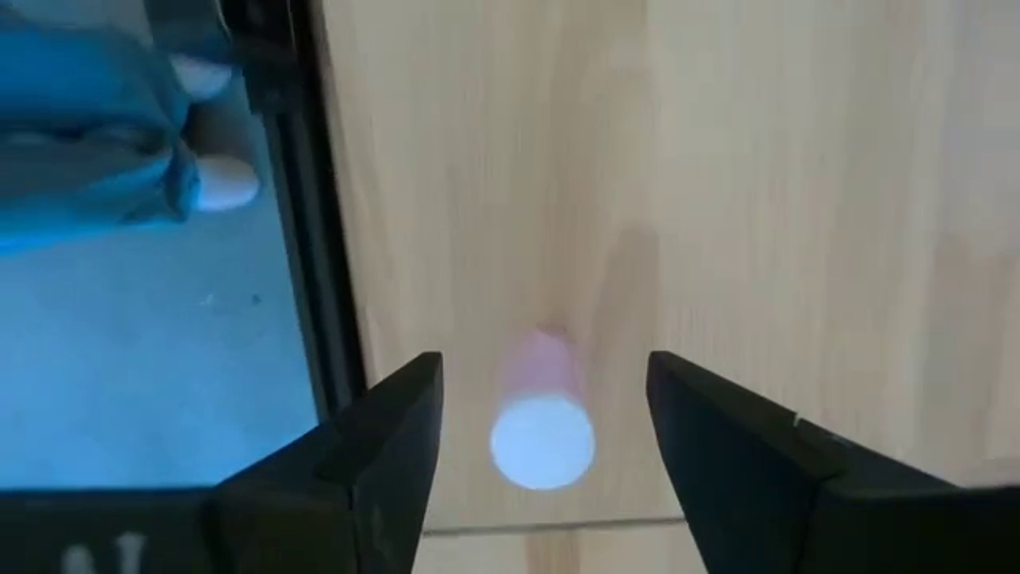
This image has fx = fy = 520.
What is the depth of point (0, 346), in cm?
89.2
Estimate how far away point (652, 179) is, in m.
0.171
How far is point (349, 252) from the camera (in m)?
0.191
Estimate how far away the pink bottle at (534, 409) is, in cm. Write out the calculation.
Physical span ~ 2.2 cm
Edge pixels: (499, 409), (585, 409)
Span in the image = 585 - 499 = 86 px
Depth = focal length * physical span / span in the image = 520 * 2.2 / 86 = 13.3 cm
